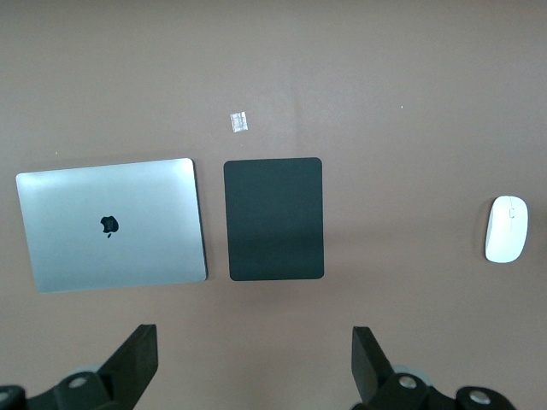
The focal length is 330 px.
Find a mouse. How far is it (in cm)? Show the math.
Pixel: (505, 229)
Opposite edges: (500, 263), (513, 196)
Size in pixels = √((513 - 500)² + (263 - 196)²) = 68 px
True size ≈ 11.1 cm
Depth = focal length × true size / size in pixels = 330 × 11.1 / 68 = 53.9 cm
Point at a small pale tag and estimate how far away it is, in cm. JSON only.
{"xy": [238, 121], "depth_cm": 54.2}
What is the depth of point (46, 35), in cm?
53.1
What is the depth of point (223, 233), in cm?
56.6
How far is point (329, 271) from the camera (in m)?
0.570
